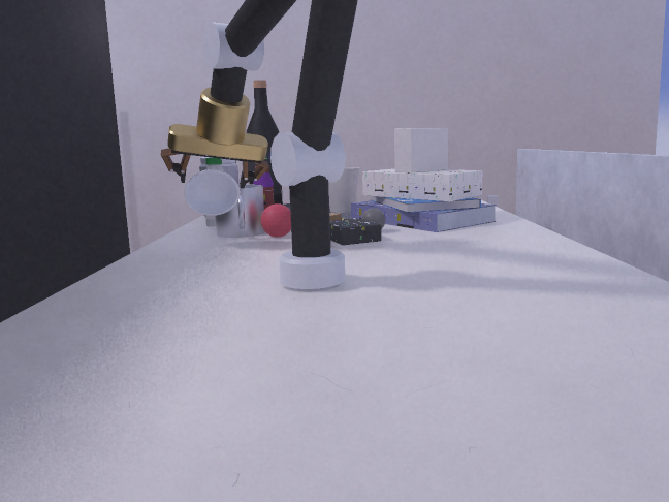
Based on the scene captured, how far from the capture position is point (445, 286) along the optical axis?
0.578m

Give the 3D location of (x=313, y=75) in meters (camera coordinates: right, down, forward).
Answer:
(-0.021, -0.173, 0.518)

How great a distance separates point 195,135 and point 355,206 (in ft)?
1.342

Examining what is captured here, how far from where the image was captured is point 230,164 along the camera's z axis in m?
1.155

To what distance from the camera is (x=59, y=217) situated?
3.546 feet

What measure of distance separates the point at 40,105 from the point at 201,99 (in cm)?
47.4

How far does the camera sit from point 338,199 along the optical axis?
118.7 centimetres

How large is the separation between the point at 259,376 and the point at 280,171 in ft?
0.865

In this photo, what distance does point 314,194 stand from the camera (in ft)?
1.874

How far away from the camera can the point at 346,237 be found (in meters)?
0.825

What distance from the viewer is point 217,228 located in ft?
3.091

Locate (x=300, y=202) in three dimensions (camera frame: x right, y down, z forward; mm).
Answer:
(-36, -52, 574)

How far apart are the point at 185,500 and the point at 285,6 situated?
0.511m

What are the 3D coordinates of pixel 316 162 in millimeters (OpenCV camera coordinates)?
(-19, -94, 558)

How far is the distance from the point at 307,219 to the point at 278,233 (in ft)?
1.073

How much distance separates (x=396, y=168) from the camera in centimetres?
100.8

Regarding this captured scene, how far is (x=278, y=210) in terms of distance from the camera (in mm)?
889

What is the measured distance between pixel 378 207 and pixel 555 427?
0.753 meters
